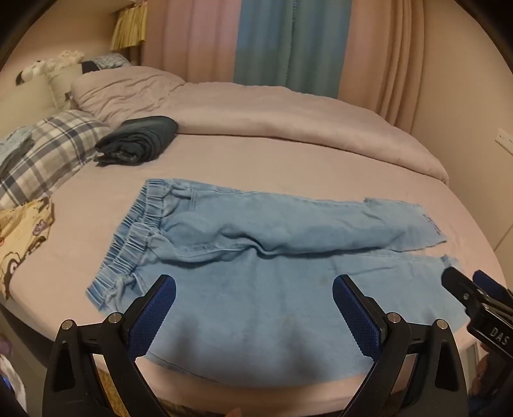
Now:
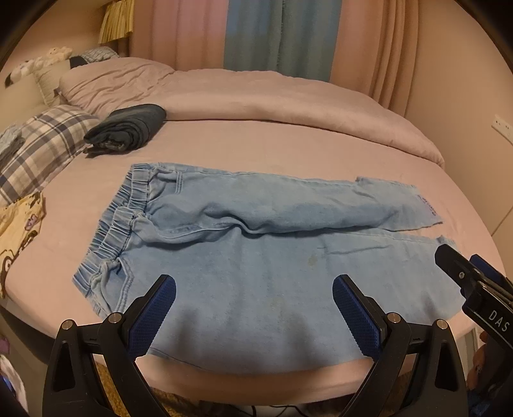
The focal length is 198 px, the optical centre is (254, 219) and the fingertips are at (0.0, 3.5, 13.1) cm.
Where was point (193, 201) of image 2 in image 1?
[208, 220]
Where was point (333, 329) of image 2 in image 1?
[341, 345]
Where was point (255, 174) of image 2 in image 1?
[267, 194]
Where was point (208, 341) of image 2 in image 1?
[225, 357]
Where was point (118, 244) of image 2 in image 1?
[133, 260]
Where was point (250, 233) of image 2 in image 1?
[265, 254]
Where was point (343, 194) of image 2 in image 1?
[352, 216]
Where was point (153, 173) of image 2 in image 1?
[168, 189]
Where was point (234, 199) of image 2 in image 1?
[250, 221]
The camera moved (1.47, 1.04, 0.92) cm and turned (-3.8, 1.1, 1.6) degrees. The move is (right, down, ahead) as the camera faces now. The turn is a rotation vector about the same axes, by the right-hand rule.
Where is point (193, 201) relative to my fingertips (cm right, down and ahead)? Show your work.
Same point in image 1: (208, 220)
Lens distortion: too large to triangulate
Estimated depth ≈ 24.6 cm
Right of the camera ≈ -8.0 cm
Down from the camera ≈ -2.2 cm
From the fingertips = (right, down, depth) - fingertips = (-8.0, -2.2, 24.6) - (0.0, 3.5, 13.1) = (-8.0, -5.7, 11.5) cm
Between the fingers? no
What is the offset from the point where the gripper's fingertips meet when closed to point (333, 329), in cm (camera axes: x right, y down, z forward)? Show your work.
Same point in image 1: (341, 345)
Lens distortion: too large to triangulate
Estimated depth ≈ 17.3 cm
Right of the camera ≈ 8.2 cm
Down from the camera ≈ 11.6 cm
From the fingertips = (right, down, depth) - fingertips = (8.2, 11.6, 17.3) - (0.0, 3.5, 13.1) = (8.2, 8.1, 4.2) cm
Between the fingers? no
